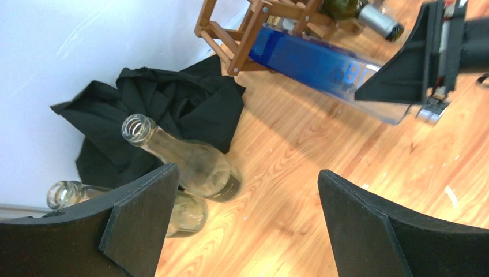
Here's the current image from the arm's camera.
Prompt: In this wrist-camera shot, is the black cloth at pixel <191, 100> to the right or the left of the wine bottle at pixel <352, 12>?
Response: left

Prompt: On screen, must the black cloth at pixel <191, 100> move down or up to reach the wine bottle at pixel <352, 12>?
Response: up

